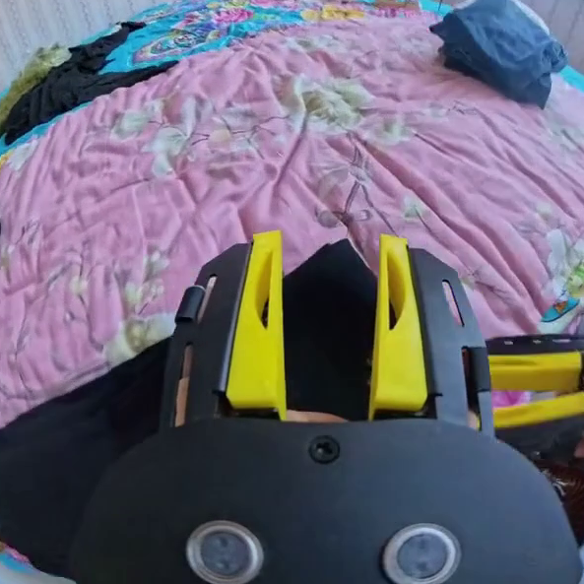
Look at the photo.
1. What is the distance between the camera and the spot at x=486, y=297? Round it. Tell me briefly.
27 cm.
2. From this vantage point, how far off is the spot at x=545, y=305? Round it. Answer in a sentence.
It's about 27 cm away.
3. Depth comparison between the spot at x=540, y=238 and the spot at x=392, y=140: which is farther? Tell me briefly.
Farther: the spot at x=392, y=140
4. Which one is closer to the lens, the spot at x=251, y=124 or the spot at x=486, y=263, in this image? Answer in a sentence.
The spot at x=486, y=263 sits closer.
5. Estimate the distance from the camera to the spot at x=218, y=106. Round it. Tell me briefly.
46 cm from the camera.
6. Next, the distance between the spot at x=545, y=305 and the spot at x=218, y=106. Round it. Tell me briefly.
Somewhere around 65 cm.
